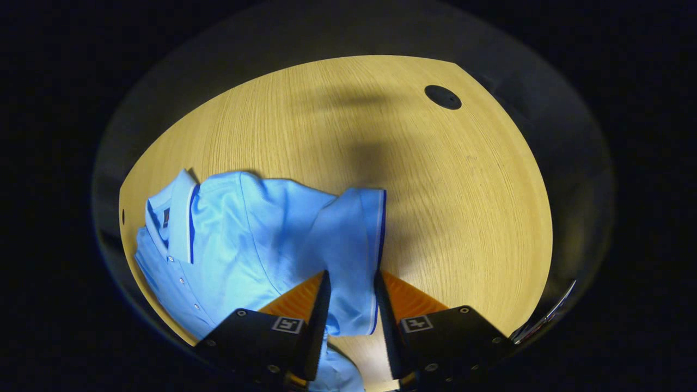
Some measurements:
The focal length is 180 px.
7.1cm: is the light blue polo shirt at (x=245, y=234) farther than that from the camera? (yes/no)
Yes.
40cm: is the surface at (x=216, y=140) farther than that from the camera? (yes/no)
No.
30cm: is the surface at (x=290, y=252) farther than that from the camera? (yes/no)
No.
